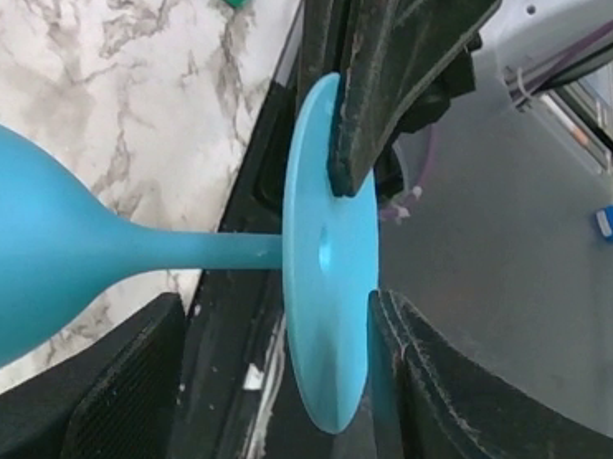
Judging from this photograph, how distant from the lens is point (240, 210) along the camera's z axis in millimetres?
481

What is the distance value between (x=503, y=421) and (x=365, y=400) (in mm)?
425

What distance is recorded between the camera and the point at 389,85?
16.0 centimetres

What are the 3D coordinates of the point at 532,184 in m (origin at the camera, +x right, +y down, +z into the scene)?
(0.248, -0.050, 0.782)

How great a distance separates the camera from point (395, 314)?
0.406 ft

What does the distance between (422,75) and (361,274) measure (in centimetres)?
5.2

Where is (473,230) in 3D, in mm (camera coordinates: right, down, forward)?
(155, 1, 666)

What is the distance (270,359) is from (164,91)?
18.6 centimetres

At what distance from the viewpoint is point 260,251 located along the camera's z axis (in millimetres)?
152

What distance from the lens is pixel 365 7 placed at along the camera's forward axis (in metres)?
0.15

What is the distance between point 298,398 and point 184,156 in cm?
17.0

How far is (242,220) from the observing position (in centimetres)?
47.8

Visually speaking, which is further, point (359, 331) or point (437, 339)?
point (359, 331)

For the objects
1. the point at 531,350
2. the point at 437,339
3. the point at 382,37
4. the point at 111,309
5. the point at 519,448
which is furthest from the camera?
the point at 531,350

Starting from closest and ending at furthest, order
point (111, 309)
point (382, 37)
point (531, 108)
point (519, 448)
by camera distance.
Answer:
1. point (519, 448)
2. point (382, 37)
3. point (111, 309)
4. point (531, 108)

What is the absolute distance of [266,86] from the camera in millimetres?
540

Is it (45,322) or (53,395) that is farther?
(45,322)

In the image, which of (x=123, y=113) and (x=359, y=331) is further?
(x=123, y=113)

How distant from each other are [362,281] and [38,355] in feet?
0.79

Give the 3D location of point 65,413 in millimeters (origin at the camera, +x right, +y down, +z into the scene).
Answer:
(-28, 21, 83)

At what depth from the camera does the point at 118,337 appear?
112 mm

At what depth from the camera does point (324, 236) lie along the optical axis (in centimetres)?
15.0

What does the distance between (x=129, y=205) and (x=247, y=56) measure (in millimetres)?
175
